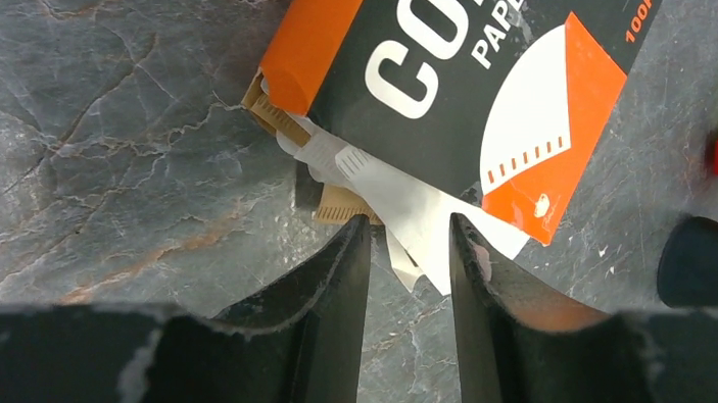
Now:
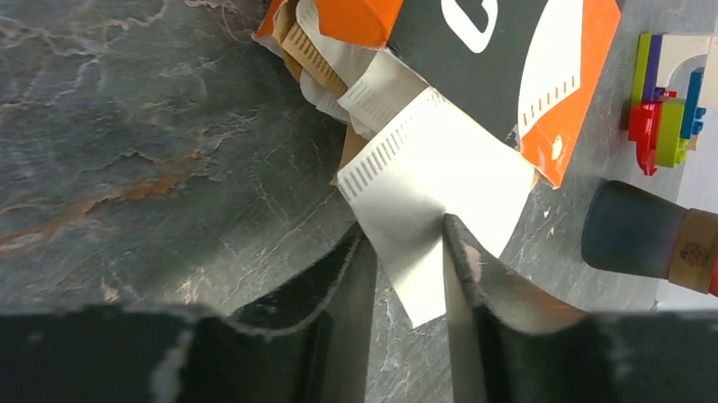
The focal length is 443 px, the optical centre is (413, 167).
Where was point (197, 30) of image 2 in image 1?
[234, 126]
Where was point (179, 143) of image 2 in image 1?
[222, 208]
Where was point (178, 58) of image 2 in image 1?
[220, 148]
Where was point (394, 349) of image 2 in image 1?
[422, 375]
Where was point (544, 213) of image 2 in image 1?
[599, 253]
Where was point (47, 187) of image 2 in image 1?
[133, 242]
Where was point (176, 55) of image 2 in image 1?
[218, 146]
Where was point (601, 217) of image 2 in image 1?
[678, 257]
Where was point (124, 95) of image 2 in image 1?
[182, 177]
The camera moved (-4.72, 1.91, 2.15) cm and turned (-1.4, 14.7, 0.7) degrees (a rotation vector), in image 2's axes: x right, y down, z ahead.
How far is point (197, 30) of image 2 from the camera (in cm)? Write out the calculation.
Same point in image 1: (234, 126)
Lens distortion: small
With the camera's turn undone = (234, 126) rotated by (1.4, -14.7, -0.7) degrees = (81, 111)
Shift in x = 81 - 197 = -116 px
Pixels from centre = 81 - 413 = -332 px
Depth = (focal length · move right - pixels from centre · move ahead) / shift = (443 · (-4.72) - (-332) · 2.15) / (-116) = (-2090.96 - (-713.8)) / (-116) = -1377.16 / (-116) = 11.9 cm
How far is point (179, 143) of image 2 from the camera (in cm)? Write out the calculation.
Same point in image 1: (222, 208)
Lens distortion: small
With the camera's turn undone = (222, 208) rotated by (1.4, -14.7, -0.7) degrees = (68, 206)
Shift in x = 68 - 179 = -111 px
Pixels from centre = 68 - 413 = -345 px
Depth = (focal length · move right - pixels from centre · move ahead) / shift = (443 · (-4.72) - (-345) · 2.15) / (-111) = (-2090.96 - (-741.75)) / (-111) = -1349.21 / (-111) = 12.2 cm
